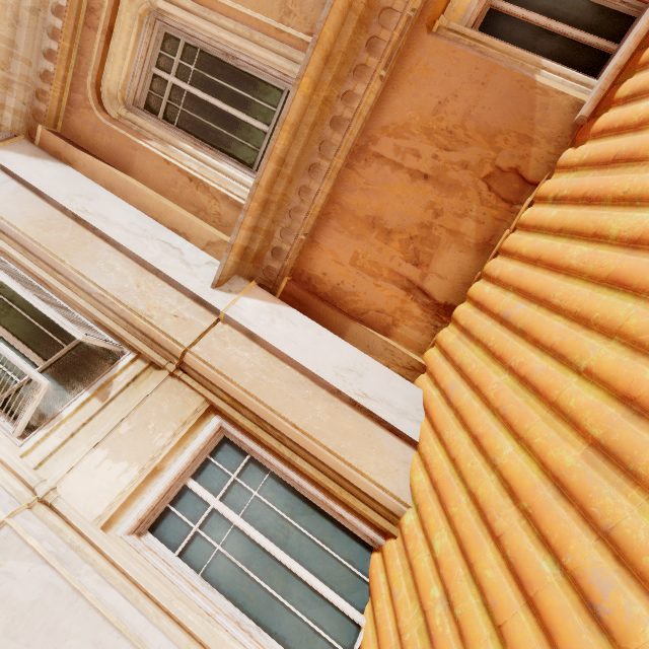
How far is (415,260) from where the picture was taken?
3.43 m

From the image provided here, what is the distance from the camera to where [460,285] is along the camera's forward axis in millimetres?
3334

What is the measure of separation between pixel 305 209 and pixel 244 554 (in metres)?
3.36

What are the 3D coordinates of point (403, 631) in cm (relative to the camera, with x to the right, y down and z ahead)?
(55, 215, 228)

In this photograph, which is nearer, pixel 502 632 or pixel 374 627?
pixel 502 632

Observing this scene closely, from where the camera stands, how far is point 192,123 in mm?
4305

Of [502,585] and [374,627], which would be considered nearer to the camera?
[502,585]

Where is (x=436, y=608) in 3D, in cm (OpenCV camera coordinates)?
(73, 186, 212)

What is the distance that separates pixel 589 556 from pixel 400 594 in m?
1.49

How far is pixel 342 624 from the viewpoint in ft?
8.72

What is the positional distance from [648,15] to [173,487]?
5411mm

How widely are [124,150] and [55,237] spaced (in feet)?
4.69

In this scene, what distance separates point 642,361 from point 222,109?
482 cm

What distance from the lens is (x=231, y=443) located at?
325 cm

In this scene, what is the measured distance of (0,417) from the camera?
9.45 ft

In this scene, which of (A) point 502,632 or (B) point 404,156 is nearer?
(A) point 502,632

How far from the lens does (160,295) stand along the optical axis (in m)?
3.50

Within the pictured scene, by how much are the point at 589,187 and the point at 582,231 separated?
1.32 feet

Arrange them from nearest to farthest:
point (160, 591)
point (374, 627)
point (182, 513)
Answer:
point (160, 591)
point (374, 627)
point (182, 513)

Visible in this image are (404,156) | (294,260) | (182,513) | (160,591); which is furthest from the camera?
(294,260)

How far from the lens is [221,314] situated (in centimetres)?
342

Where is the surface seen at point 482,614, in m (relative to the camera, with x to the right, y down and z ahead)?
(0.91, 1.67, 1.87)

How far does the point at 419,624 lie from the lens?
222 cm
